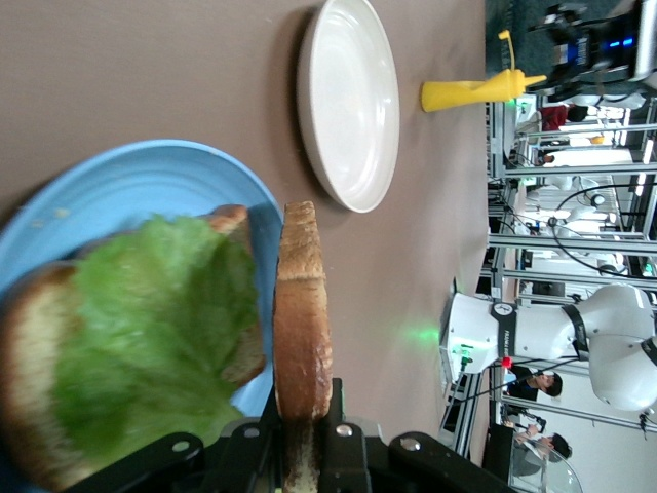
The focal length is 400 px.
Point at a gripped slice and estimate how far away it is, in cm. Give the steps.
Position in the image: (304, 308)
Edge pixels: (273, 348), (330, 346)
Apparent size = √((330 − 273)² + (348 − 346)²) = 57 px
Physical size ≈ 1.8 cm
Distance from the camera = focal length × physical size ÷ apparent size = 400 × 1.8 ÷ 57 = 12.6 cm
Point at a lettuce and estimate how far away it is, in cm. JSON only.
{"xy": [154, 330], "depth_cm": 18.0}
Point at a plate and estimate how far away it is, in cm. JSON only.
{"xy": [133, 184], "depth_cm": 20.2}
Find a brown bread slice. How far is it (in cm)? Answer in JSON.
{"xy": [30, 340], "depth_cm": 15.2}
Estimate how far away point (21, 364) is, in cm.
15.0
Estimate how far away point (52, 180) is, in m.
0.173
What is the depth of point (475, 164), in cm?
118.9
